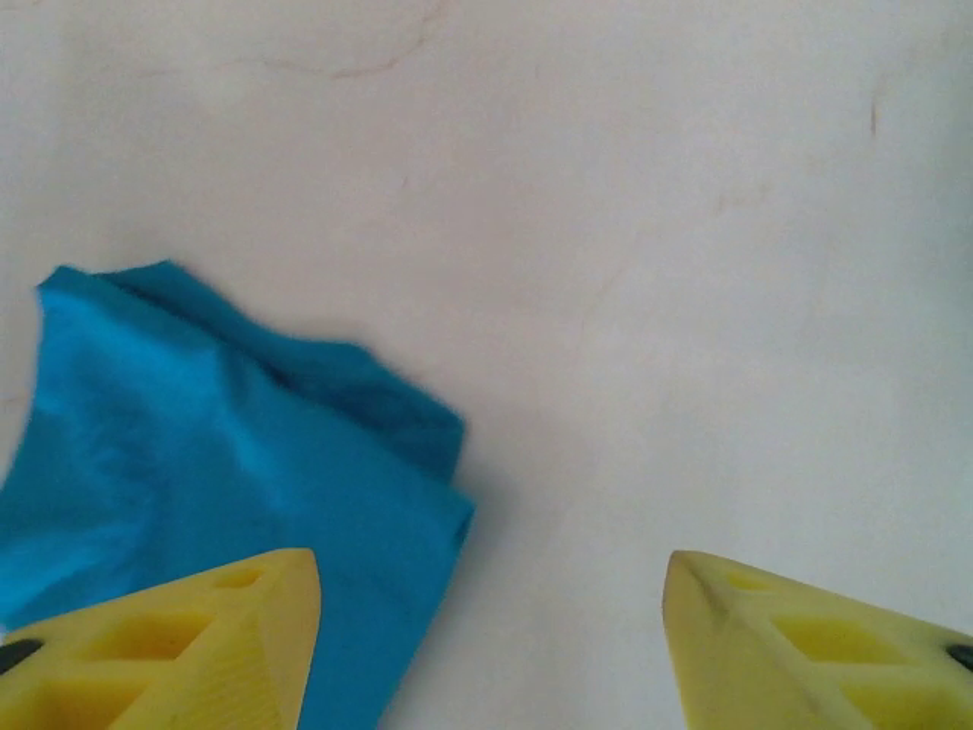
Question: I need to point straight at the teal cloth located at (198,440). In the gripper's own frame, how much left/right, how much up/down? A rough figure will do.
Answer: You'd move 16 cm to the left and 11 cm down.

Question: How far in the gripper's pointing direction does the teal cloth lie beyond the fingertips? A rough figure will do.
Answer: Roughly 19 cm ahead of the tips.

